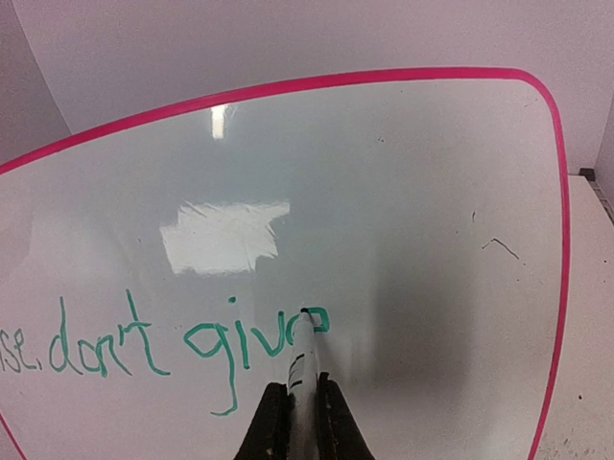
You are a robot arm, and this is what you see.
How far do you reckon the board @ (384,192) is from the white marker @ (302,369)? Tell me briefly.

Best guess: 7.6 cm.

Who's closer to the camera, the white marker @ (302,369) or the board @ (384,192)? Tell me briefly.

the white marker

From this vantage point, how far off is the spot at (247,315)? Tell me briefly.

14.1 cm, roughly.

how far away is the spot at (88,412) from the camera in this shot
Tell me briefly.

Its depth is about 15.9 cm.

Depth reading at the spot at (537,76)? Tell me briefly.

About 36.3 cm from the camera.

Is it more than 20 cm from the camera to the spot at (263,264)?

no

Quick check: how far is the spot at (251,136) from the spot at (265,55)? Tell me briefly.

approx 41.6 cm

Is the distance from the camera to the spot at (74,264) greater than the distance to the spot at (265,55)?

no

